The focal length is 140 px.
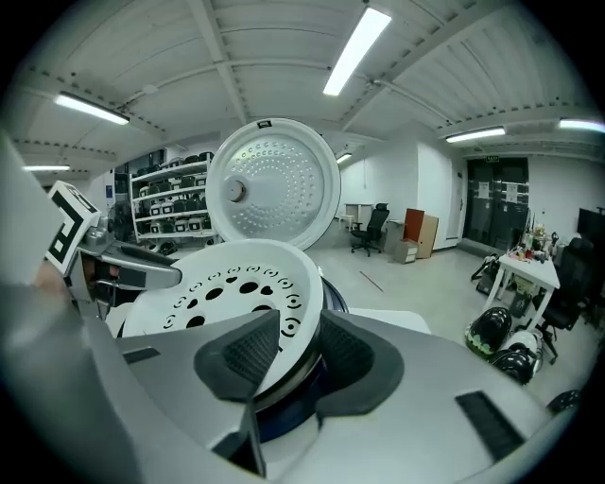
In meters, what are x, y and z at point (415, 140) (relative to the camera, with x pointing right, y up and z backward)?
(2.286, 1.961, -2.033)

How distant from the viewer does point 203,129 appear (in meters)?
2.16

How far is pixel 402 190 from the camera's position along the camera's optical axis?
2.61m

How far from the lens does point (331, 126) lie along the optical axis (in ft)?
8.35

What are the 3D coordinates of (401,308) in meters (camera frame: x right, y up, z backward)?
(1.090, -0.755, -1.264)

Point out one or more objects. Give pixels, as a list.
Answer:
- thin metallic band (288, 378)

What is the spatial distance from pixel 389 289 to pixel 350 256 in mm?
1147

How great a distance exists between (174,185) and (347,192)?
478.8 centimetres

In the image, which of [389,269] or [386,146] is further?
[386,146]

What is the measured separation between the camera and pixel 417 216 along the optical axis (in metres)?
2.26

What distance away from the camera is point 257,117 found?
2290mm

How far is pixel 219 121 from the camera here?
216.9 centimetres

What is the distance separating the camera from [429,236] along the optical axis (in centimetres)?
230.9

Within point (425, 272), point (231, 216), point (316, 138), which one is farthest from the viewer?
point (425, 272)

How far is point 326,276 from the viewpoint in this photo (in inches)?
81.13

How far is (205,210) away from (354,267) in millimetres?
2763

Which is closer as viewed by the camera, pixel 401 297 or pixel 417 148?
pixel 401 297

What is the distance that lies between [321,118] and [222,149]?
3.27m
